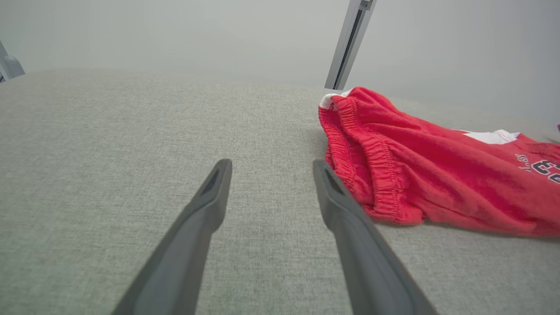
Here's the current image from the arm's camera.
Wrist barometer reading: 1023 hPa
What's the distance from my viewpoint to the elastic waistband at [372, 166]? Along the camera's viewing axis, the elastic waistband at [372, 166] is 17.0 centimetres out.
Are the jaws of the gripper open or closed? Open
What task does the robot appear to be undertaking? Handling or folding clothing
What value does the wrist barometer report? 1023 hPa
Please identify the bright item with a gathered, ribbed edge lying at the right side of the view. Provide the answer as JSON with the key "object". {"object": "red garment"}
